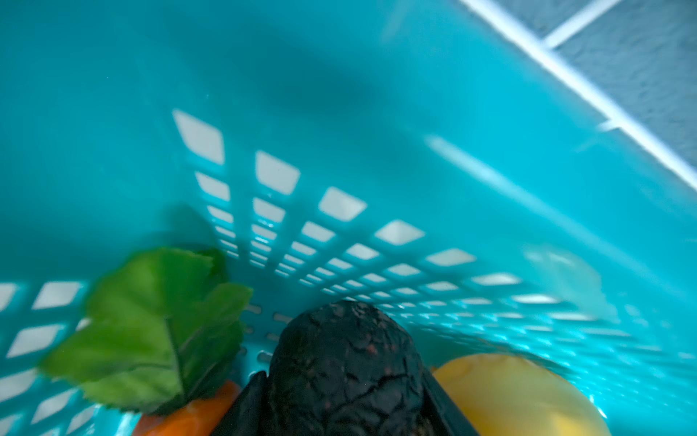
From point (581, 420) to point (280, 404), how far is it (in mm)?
102

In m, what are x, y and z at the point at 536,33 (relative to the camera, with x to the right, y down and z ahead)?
(0.097, -0.095, 0.121)

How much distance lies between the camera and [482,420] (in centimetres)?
8.5

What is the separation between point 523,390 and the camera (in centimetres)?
8.7

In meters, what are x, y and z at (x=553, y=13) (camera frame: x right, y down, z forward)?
(0.097, -0.095, 0.111)

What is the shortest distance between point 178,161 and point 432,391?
88 mm

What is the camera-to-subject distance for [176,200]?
0.059 metres

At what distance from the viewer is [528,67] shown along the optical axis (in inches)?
4.94

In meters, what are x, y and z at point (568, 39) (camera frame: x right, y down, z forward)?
(0.111, -0.090, 0.119)

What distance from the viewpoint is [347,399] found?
66 millimetres

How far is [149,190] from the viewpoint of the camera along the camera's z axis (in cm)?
5.5

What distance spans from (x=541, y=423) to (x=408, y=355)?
5.1 centimetres

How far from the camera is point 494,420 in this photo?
0.275ft

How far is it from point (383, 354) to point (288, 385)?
2.9cm

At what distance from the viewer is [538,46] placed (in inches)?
4.93

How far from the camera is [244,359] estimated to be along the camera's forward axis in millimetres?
113

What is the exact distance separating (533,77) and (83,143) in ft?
0.580
